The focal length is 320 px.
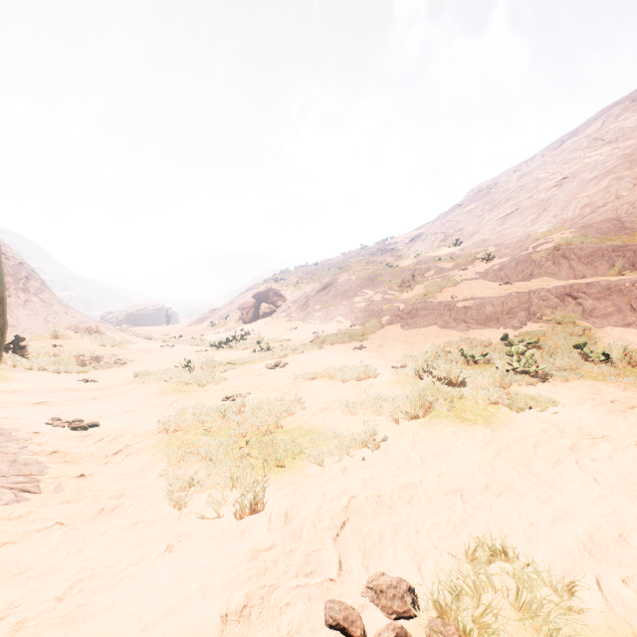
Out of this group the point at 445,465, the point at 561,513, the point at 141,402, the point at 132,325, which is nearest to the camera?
the point at 561,513

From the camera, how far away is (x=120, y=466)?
3121 mm

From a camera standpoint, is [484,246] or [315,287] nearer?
[484,246]

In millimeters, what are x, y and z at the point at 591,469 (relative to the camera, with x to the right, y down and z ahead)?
(2232, 1232, 2602)

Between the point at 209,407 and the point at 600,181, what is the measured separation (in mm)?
20531

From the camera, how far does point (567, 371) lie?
5492mm

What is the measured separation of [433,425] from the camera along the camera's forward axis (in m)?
3.72

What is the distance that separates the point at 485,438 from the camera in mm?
3262

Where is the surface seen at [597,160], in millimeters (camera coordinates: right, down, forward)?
(16970, -9589, 19359)

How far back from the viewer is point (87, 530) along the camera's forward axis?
2090 millimetres

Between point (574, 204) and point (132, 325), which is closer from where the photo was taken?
point (574, 204)

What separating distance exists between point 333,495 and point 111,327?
17317 mm

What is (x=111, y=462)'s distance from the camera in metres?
3.15

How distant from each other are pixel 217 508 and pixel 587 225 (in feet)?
57.8

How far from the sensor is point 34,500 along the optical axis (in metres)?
2.28

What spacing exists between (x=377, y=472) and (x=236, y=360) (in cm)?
713

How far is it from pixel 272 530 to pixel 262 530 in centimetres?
7

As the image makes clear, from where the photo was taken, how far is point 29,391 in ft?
19.8

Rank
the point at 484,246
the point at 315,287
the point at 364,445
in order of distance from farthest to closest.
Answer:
the point at 315,287, the point at 484,246, the point at 364,445

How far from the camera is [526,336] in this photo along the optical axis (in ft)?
29.0

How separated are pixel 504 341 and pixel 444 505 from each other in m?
7.68

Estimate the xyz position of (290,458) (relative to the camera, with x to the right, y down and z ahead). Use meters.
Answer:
(-0.28, 1.36, 3.10)

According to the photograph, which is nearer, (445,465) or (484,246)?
(445,465)
